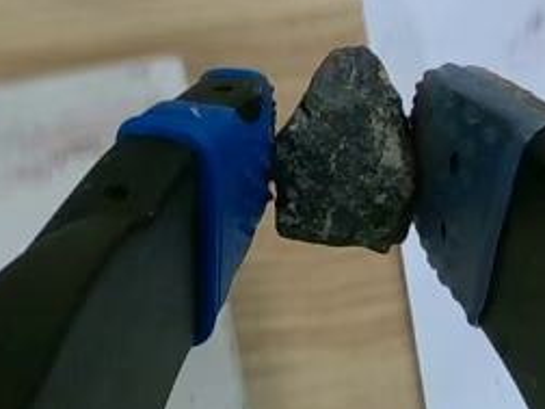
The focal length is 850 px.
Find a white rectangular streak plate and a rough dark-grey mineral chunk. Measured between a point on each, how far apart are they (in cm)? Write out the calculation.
White rectangular streak plate: at (35, 167), depth ≈ 17.5 cm
Rough dark-grey mineral chunk: at (344, 150), depth ≈ 12.6 cm
Offset in the image plane ≈ 5.9 cm
Depth offset = 17.5 − 12.6 = 4.9 cm
Distance = √(offset in the image plane² + depth offset²) = √(5.9² + 4.9²) = 7.7 cm
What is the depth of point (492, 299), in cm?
11.8
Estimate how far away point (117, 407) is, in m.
0.092
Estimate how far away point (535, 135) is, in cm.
10.7
